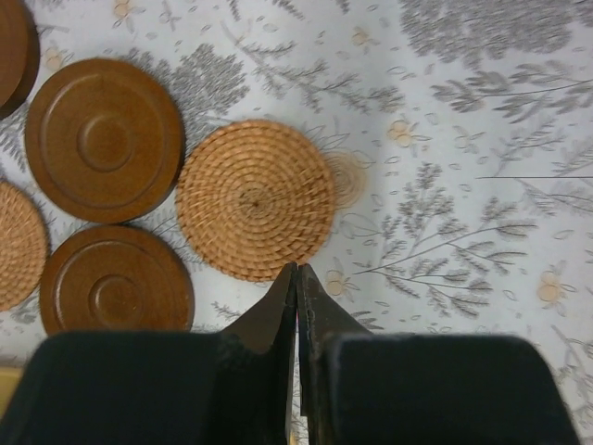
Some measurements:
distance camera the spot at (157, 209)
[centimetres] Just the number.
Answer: 25
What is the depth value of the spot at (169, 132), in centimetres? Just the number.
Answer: 24
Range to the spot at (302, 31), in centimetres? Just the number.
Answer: 24
